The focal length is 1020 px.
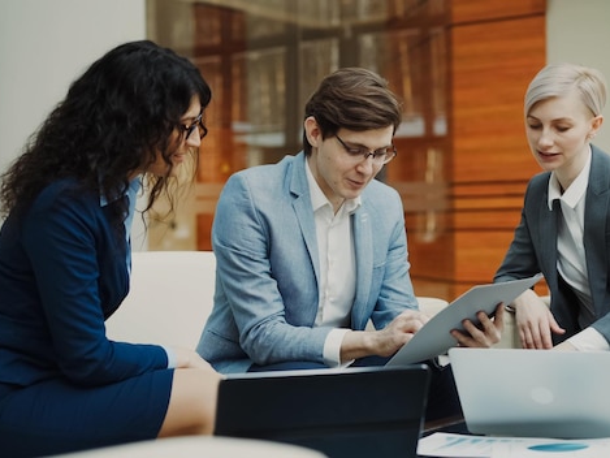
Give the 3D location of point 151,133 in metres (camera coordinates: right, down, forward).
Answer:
(-0.31, -0.19, 2.04)

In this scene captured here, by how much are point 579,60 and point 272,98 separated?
2.27m

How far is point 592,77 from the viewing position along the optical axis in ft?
8.82

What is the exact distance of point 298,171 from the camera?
265 cm

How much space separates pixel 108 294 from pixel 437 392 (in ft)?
3.03

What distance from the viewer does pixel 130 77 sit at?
205cm

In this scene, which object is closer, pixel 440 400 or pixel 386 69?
pixel 440 400

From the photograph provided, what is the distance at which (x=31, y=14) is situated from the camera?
4748mm

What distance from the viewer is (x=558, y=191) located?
2801 millimetres

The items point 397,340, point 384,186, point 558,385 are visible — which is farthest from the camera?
point 384,186

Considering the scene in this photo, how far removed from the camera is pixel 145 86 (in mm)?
2046

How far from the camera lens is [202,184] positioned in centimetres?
748

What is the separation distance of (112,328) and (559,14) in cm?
436

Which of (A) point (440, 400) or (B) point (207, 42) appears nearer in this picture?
(A) point (440, 400)

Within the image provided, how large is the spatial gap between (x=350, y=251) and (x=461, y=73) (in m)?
4.24

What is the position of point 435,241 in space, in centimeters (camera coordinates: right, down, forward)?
(88, 8, 693)

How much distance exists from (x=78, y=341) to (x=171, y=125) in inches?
18.3

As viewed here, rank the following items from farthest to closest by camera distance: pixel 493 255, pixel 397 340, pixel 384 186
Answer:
pixel 493 255, pixel 384 186, pixel 397 340

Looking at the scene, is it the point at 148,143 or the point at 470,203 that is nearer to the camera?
the point at 148,143

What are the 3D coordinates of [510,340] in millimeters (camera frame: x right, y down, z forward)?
(618, 334, 3065)

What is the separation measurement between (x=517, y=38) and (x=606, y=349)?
4202 millimetres

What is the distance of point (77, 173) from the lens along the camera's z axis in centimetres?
202

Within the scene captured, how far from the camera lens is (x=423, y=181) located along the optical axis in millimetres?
6997
